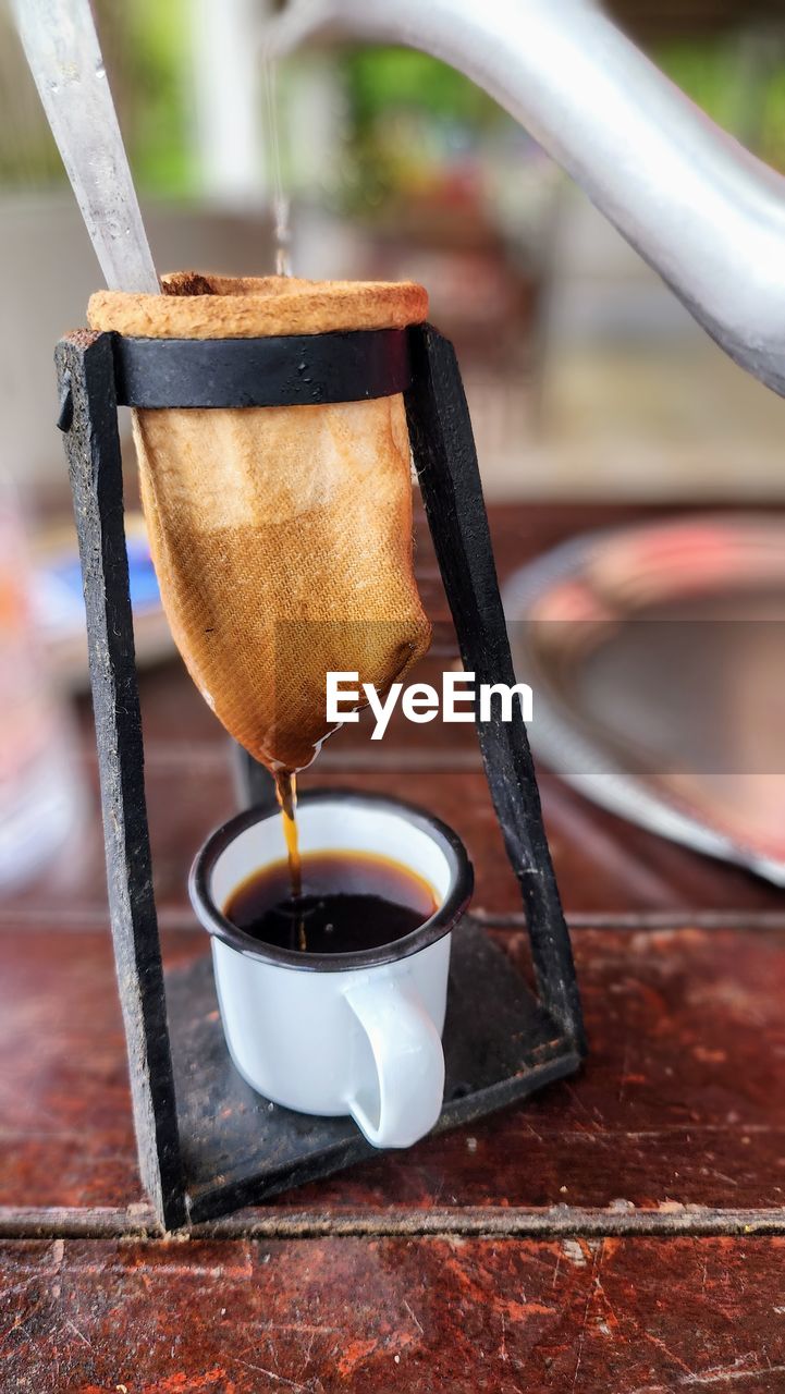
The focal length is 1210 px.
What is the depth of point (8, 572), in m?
0.46
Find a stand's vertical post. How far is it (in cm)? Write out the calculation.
Position in the image: (119, 756)
Opposite edges: (84, 331), (168, 1223)
Apparent size = √((168 − 84)² + (1223 − 331)²) = 896 px
Real size ≈ 21.7 cm
Depth = focal length × real size ÷ apparent size = 1210 × 21.7 ÷ 896 = 29.3 cm
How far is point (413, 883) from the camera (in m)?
0.35
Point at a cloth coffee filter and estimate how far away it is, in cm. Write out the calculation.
Position in the image: (277, 514)
Opposite edges: (247, 280), (309, 761)
Apparent size = √((309 − 247)² + (761 − 280)²) = 485 px
Real size ≈ 11.4 cm
Depth = focal length × real size ÷ apparent size = 1210 × 11.4 ÷ 485 = 28.4 cm
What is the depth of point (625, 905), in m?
0.42
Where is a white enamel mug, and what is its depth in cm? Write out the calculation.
Position in the image: (338, 995)
Opposite edges: (309, 792), (373, 1146)
Apparent size = √((373 − 309)² + (1146 − 792)²) = 360 px
Real size ≈ 9.2 cm
Depth = focal length × real size ÷ apparent size = 1210 × 9.2 ÷ 360 = 30.9 cm
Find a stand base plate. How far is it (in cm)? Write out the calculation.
Position in the image: (322, 1146)
Opposite edges: (180, 1129), (551, 1018)
Apparent size = √((551 − 180)² + (1129 − 1018)²) = 387 px
Real size ≈ 10.8 cm
Depth = focal length × real size ÷ apparent size = 1210 × 10.8 ÷ 387 = 33.8 cm
